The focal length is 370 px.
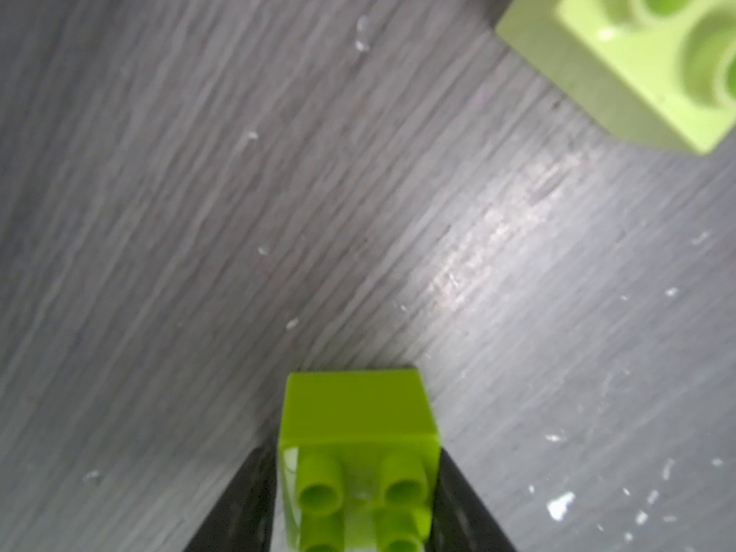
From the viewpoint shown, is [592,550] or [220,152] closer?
[220,152]

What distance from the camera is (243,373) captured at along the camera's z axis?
0.085 m

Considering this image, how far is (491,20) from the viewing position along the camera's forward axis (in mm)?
62

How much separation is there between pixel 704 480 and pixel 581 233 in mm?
91

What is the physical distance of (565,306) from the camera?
8.7cm

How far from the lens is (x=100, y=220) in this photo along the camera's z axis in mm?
67

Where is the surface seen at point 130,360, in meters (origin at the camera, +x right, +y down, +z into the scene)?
(-0.053, 0.018, 0.081)

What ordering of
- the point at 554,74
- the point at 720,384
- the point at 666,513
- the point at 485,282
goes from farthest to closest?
the point at 666,513 > the point at 720,384 > the point at 485,282 > the point at 554,74

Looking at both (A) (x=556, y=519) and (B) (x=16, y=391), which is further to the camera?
(A) (x=556, y=519)

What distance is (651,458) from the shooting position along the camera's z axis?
0.112 meters

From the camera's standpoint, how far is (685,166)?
0.252 ft

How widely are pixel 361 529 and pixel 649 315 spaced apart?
0.078m

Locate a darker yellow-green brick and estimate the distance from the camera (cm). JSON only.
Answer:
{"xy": [357, 417], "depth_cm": 7.6}

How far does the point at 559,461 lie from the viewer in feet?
0.356

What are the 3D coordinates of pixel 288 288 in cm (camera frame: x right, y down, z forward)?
(-1.7, 0.2, 7.8)

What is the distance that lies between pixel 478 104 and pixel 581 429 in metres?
0.084

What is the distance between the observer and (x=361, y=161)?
0.069 m
